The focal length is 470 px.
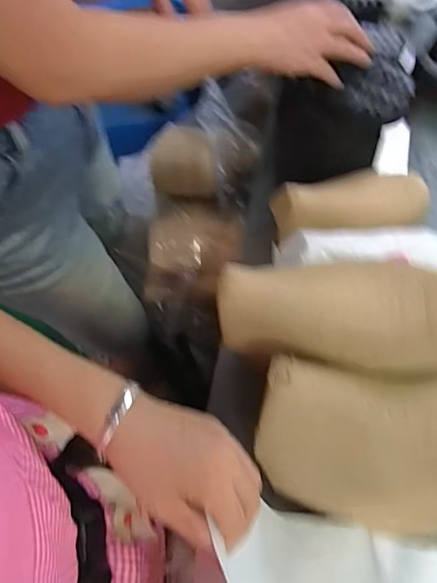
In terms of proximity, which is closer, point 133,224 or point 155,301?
point 155,301

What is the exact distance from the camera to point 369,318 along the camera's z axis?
377 mm

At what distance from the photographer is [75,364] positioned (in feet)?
1.12

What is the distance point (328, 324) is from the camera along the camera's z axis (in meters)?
0.39

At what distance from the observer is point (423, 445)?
0.37 meters

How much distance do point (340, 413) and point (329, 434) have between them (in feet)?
0.07

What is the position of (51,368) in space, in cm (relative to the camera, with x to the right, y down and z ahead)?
(-11.9, 5.5, 33.7)

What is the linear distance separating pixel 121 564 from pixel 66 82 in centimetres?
37.5

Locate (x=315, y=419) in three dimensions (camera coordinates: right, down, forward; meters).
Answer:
(0.081, 0.107, 0.385)

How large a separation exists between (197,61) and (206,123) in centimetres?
45.4

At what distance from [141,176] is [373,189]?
761mm

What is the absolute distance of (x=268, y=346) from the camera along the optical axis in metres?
0.42

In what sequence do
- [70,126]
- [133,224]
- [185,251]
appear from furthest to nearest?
[133,224] > [185,251] > [70,126]

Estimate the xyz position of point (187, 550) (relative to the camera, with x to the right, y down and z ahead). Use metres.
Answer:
(-0.030, 0.255, 0.454)

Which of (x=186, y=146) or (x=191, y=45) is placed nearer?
(x=191, y=45)

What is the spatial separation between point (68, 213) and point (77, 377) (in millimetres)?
374

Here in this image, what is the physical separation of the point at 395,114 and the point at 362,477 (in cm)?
45.5

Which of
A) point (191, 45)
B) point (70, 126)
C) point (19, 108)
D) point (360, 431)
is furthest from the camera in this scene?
point (70, 126)

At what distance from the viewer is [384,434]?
0.38 metres

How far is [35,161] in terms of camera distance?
1.823 ft

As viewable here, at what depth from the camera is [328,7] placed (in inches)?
20.80

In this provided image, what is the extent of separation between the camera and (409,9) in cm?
88.0

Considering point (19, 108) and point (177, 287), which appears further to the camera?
point (177, 287)
